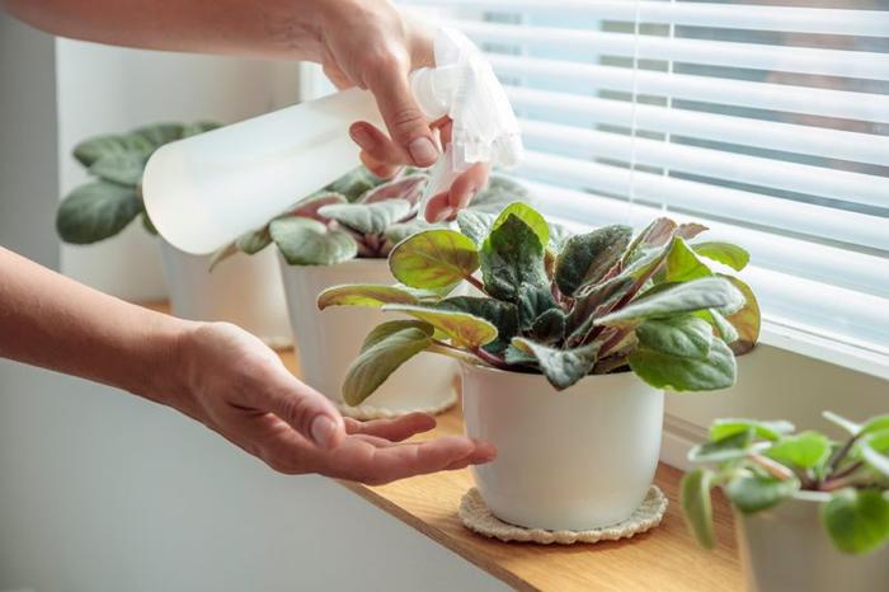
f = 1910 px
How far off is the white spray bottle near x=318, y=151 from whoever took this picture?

Looks like 1.289 meters.

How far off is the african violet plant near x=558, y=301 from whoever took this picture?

Looks like 1.084 meters.

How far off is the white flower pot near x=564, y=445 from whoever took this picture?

Looks like 1.057 meters.

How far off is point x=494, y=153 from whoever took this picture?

Looks like 1.207 meters.

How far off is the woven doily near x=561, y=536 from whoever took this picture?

Looks like 1.078 meters.

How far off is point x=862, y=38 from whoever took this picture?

Looks like 1.108 meters.

